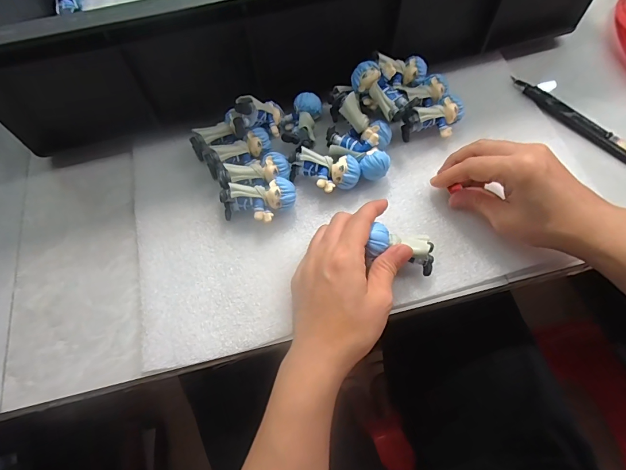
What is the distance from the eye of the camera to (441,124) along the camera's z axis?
1.142 feet

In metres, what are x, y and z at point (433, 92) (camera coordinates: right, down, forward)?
(0.117, -0.138, 0.358)

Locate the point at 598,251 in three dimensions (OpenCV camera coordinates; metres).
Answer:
(0.195, 0.012, 0.251)

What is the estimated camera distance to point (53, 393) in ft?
0.900

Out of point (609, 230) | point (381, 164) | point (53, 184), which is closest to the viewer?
point (609, 230)

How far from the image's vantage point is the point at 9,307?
0.994 feet

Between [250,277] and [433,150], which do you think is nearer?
[250,277]

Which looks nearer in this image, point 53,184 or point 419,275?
point 419,275

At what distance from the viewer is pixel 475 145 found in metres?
0.301

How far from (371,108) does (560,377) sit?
2.084 feet

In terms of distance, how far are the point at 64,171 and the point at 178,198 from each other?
12.6 cm

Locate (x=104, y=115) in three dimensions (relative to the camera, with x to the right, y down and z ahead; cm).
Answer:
(-19.5, -11.1, 34.4)

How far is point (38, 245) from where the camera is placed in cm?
32.7

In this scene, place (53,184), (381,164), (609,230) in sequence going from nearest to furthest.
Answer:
(609,230) < (381,164) < (53,184)

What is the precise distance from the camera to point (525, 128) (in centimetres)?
36.3

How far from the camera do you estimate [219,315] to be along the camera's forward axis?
0.290 meters

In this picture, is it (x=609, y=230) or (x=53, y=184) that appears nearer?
(x=609, y=230)

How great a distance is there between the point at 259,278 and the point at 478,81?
12.27 inches

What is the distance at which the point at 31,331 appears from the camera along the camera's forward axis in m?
0.293

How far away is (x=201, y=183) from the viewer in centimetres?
34.4

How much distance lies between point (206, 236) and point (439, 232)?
7.94 inches

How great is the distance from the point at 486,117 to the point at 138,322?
0.373 metres

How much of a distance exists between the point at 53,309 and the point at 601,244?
413 millimetres
